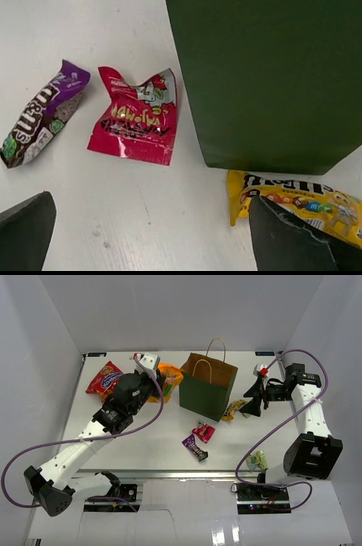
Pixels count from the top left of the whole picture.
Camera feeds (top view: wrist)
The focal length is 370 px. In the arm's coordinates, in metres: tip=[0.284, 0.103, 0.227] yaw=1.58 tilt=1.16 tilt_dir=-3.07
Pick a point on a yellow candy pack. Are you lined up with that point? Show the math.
Yellow candy pack: at (303, 205)
Spot straight below the gripper: (191, 240)
Gap right in the picture ≈ 0.094 m
Gap up in the picture ≈ 0.024 m
Picture right, in the arm's axes = (cos(yaw), sin(yaw)) = (cos(1.58), sin(1.58)) = (-0.009, 1.000)
Picture up, in the arm's axes = (-sin(yaw), cos(yaw)) = (-1.000, -0.009)
Move = gap right × picture right + gap up × picture up = 0.094 × (-0.009, 1.000) + 0.024 × (-1.000, -0.009) = (-0.025, 0.094) m
Goal = tip + move = (0.284, 0.103) + (-0.025, 0.094) = (0.259, 0.197) m
Distance to move = √((-0.025)² + 0.094²) = 0.097 m
Lined up (within 0.02 m)? 0.097 ≥ 0.02, so no
